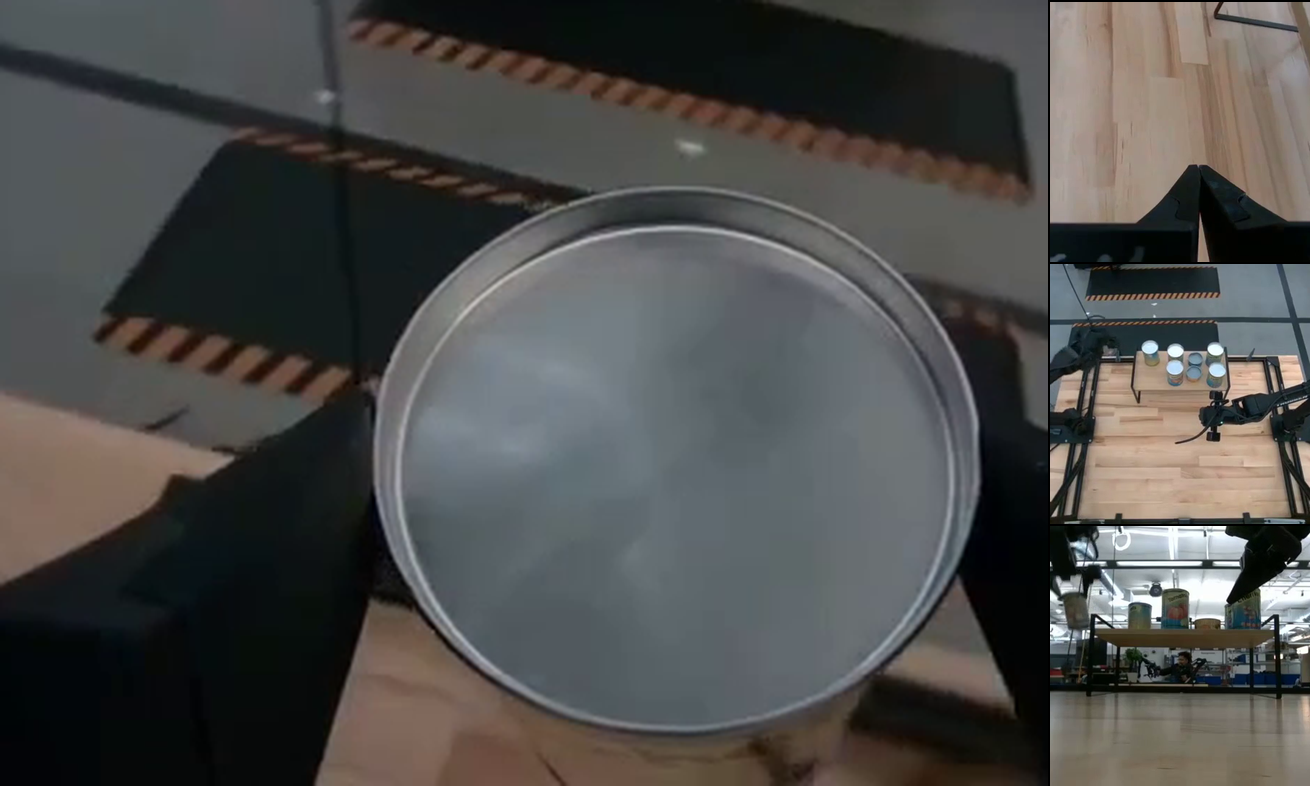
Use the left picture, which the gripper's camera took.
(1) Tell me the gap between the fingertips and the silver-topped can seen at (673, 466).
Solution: 0.9cm
